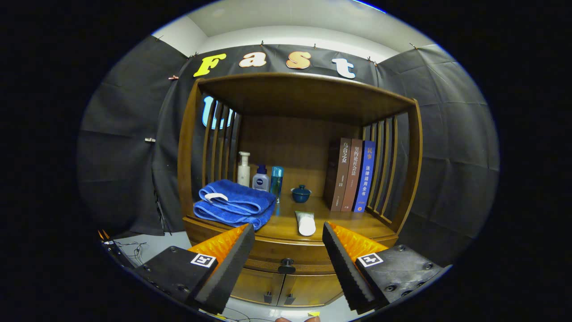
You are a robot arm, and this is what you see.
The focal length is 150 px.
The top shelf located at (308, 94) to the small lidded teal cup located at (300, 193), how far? 35.5 centimeters.
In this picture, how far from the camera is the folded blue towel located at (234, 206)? 30.3 centimeters.
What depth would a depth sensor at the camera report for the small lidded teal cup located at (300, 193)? 49.0 centimeters.
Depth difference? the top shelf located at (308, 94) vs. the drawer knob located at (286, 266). 7.9 centimeters.
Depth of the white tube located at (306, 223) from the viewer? 29.0 centimeters.
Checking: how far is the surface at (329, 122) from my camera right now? 57.4 centimeters.
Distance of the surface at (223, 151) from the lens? 45.9 centimeters.
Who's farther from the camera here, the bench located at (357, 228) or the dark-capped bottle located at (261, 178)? The dark-capped bottle.
